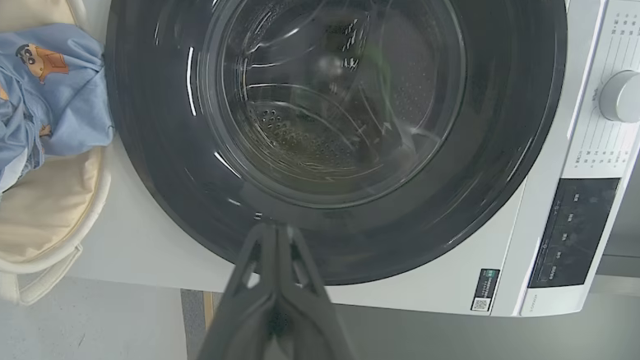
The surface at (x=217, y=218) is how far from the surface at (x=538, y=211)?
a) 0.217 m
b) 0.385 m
b

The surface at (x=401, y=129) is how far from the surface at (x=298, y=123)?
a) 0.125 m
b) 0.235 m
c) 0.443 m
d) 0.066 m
a

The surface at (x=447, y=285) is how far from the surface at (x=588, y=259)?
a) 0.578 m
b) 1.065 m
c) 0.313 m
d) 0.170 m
d

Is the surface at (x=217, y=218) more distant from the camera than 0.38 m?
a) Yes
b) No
a

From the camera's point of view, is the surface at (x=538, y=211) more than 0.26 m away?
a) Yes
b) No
a

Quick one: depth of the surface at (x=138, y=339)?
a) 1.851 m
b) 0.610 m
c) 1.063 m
c

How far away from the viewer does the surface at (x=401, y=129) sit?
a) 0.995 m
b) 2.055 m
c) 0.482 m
c

